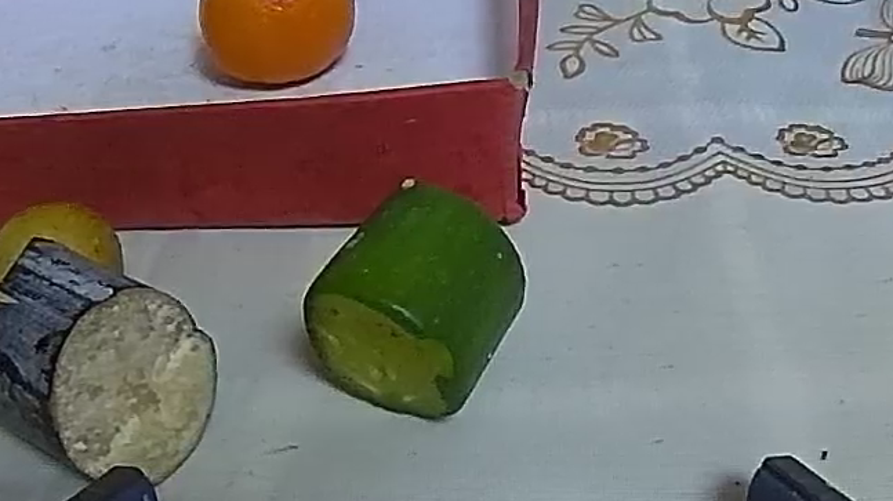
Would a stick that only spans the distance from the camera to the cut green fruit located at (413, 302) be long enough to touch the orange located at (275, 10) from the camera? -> No
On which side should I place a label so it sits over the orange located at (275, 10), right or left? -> Left
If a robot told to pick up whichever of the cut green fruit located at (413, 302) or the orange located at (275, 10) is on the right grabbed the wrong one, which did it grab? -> The orange
